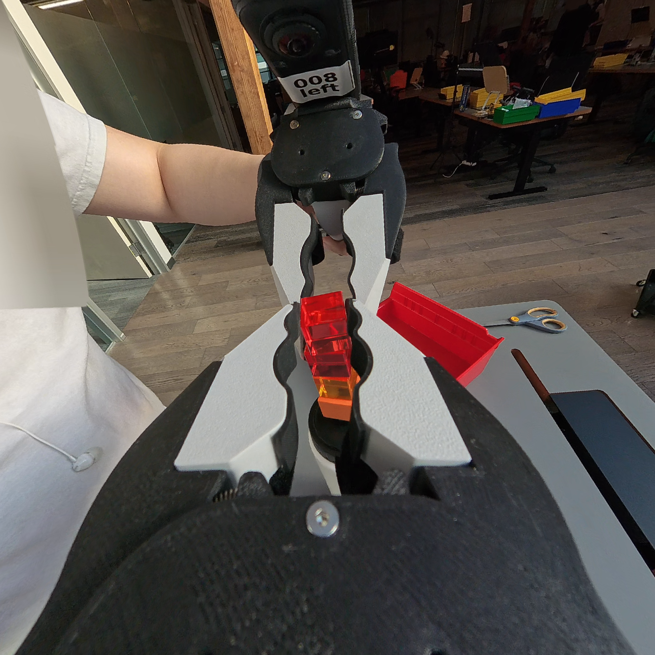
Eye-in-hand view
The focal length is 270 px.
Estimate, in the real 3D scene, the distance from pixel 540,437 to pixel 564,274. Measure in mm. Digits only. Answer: 1977
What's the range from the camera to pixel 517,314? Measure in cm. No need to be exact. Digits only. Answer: 69
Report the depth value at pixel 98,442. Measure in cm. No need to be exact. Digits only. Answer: 25
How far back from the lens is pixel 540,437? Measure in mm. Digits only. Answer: 479
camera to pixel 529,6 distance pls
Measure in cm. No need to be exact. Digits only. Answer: 463
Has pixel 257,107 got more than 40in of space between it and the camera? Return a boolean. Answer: True
